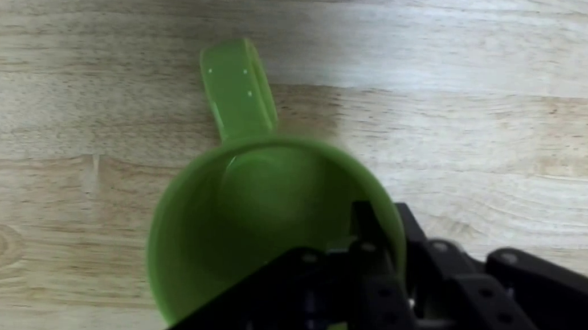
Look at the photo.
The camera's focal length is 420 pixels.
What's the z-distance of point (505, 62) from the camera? approximately 0.265 metres
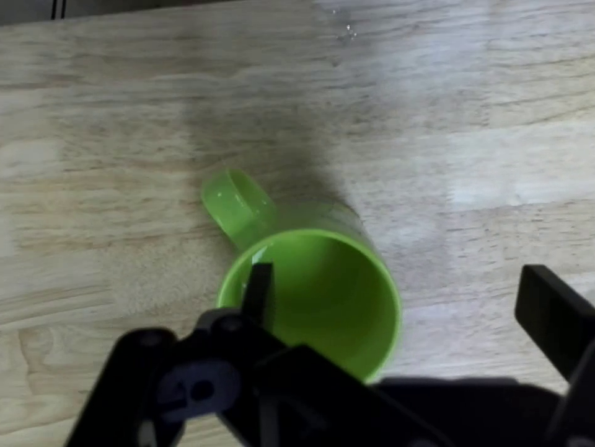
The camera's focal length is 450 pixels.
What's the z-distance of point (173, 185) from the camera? approximately 0.290 metres
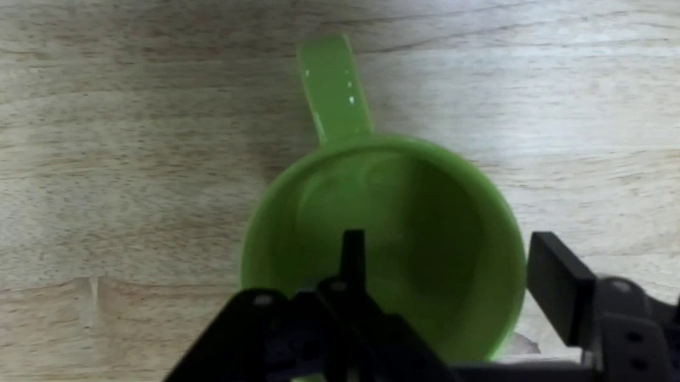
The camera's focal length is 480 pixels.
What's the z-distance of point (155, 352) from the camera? approximately 0.251 metres
